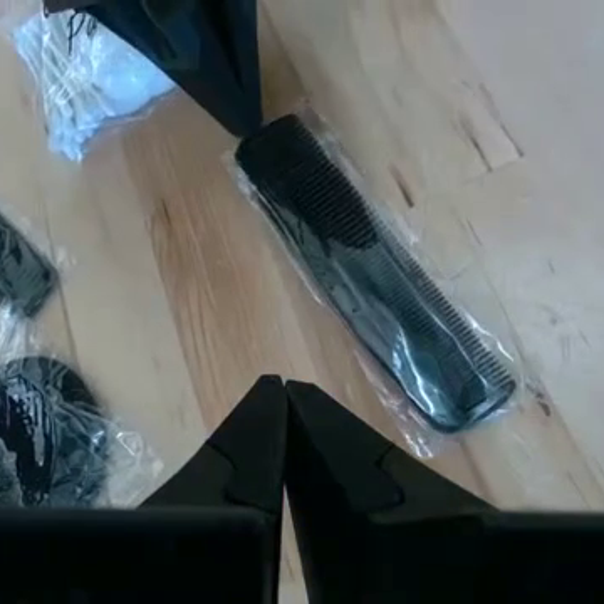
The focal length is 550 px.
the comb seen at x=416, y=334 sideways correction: 1.9 inches to the right
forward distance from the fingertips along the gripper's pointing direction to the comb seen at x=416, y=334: 2.5 inches
